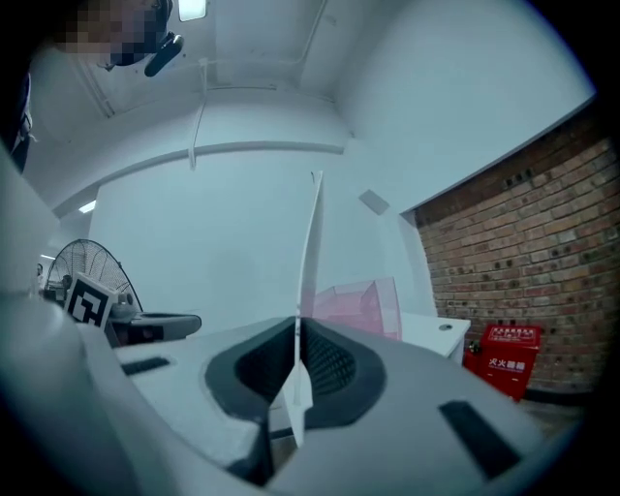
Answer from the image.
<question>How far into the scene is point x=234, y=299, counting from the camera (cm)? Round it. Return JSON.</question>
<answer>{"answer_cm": 72}</answer>
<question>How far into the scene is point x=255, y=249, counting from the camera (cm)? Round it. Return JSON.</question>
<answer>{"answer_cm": 81}</answer>
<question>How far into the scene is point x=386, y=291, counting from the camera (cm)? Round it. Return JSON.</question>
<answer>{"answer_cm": 61}</answer>
